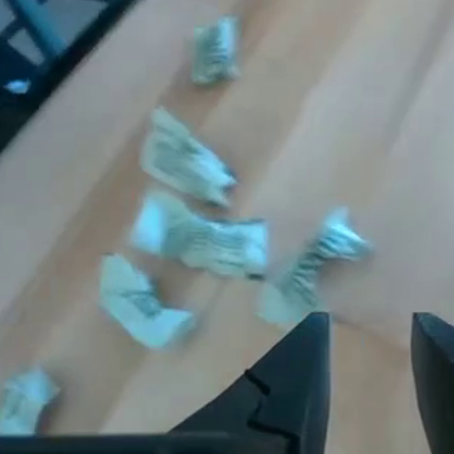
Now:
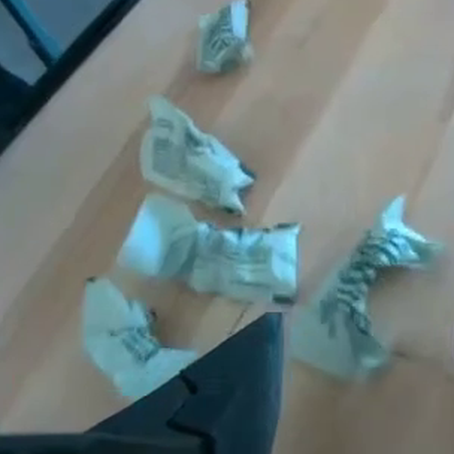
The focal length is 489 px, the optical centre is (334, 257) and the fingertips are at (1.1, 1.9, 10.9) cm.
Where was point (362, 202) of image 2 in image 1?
[316, 206]
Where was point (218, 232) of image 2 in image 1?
[207, 223]
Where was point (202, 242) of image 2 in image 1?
[194, 230]
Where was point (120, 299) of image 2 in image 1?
[129, 270]
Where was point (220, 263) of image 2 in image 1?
[207, 247]
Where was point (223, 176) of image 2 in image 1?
[211, 178]
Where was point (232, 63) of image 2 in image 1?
[220, 78]
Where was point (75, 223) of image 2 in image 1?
[86, 204]
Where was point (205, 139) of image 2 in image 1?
[198, 148]
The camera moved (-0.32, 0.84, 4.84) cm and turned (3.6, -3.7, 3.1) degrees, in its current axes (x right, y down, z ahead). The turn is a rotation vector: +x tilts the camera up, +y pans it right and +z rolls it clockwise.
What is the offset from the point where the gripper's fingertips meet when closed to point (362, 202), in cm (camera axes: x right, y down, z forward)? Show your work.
Match in image 1: (316, 206)
Lens distortion: small
Corrected for the turn = (316, 206) rotated by (-3.6, 3.7, -3.1) degrees = (346, 237)
Shift in y = 237 - 202 = 35 px
Pixels from centre = 237 - 257 = -20 px
Depth = (focal length * move down - pixels from centre * move ahead) / shift = (489 * 0.84 - (-20) * 4.84) / 35 = (410.76 - (-96.8)) / 35 = 507.56 / 35 = 14.5 cm
Right of the camera = (x - centre x) * depth / focal length = (362 - 334) * 14.5 / 489 = 0.8 cm
Down from the camera = (y - centre y) * depth / focal length = (202 - 257) * 14.5 / 489 = -1.6 cm
Offset = (right, down, depth) - fingertips = (0.8, -1.6, 14.5) - (1.1, 1.9, 10.9) = (-0.3, -3.5, 3.6) cm
Is that point where the fingertips would close? no
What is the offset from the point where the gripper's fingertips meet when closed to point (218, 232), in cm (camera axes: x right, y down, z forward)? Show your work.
Match in image 1: (207, 223)
Lens distortion: small
Corrected for the turn = (207, 223) rotated by (-3.6, 3.7, -3.1) degrees = (240, 260)
Shift in y = 260 - 232 = 28 px
Pixels from centre = 260 - 257 = 3 px
Depth = (focal length * move down - pixels from centre * move ahead) / shift = (489 * 0.84 - 3 * 4.84) / 28 = (410.76 - 14.52) / 28 = 396.24 / 28 = 14.2 cm
Right of the camera = (x - centre x) * depth / focal length = (218 - 334) * 14.2 / 489 = -3.4 cm
Down from the camera = (y - centre y) * depth / focal length = (232 - 257) * 14.2 / 489 = -0.7 cm
Offset = (right, down, depth) - fingertips = (-3.4, -0.7, 14.2) - (1.1, 1.9, 10.9) = (-4.5, -2.6, 3.3) cm
Is that point where the fingertips would close? no
